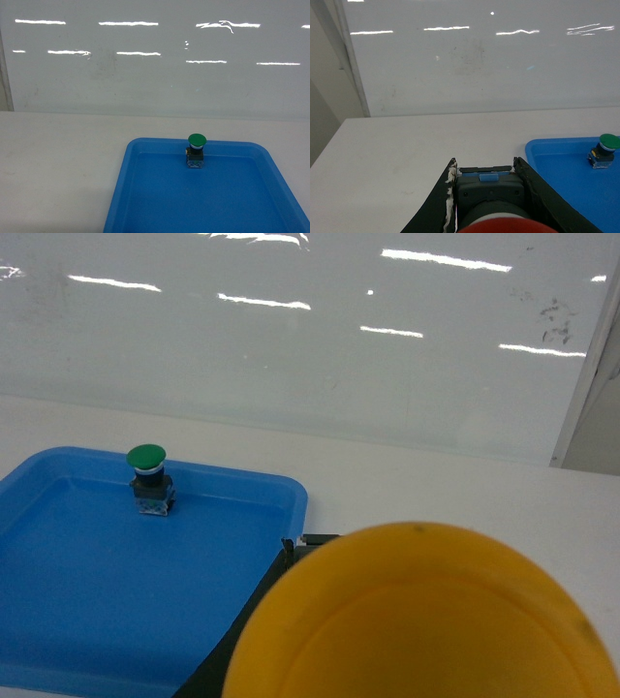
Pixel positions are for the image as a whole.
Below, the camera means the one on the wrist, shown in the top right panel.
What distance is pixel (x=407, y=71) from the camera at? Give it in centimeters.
56.1 centimeters.
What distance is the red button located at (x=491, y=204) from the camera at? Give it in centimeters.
8.0 centimeters.
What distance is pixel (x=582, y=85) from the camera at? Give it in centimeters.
57.8 centimeters.
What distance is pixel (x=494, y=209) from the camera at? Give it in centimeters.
7.7 centimeters.
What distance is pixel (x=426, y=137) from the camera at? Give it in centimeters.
52.3 centimeters.
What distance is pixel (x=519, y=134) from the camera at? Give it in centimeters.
51.1 centimeters.
